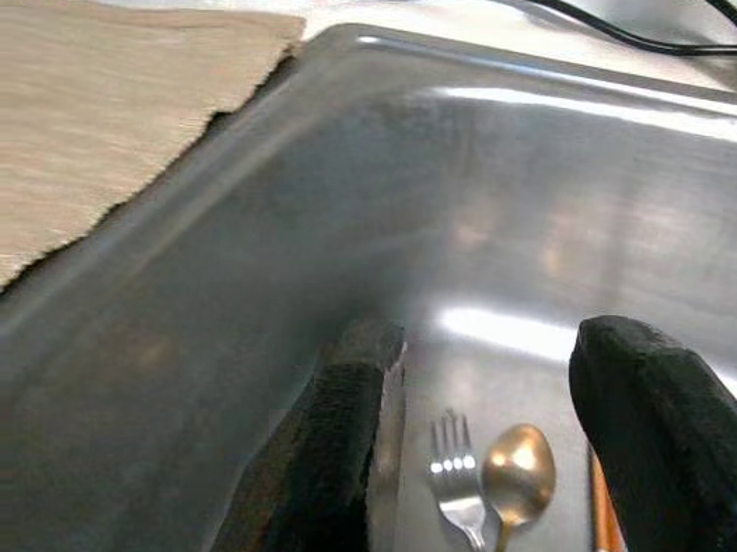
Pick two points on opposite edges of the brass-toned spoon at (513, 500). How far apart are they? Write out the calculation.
Real span ≈ 3.6 cm
Edges: (491, 503), (552, 495)
Span in pixels = √((552 - 491)² + (503 - 495)²) = 62 px
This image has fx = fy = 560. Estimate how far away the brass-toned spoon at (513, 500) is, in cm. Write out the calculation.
Distance from the camera = focal length × real span / span in pixels = 560 × 3.6 / 62 = 32.5 cm
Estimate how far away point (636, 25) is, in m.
0.339
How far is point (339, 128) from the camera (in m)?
0.269
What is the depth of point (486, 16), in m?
0.353
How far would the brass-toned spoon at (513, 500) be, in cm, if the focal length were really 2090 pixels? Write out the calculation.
Distance from the camera = focal length × real span / span in pixels = 2090 × 3.6 / 62 = 121.4 cm
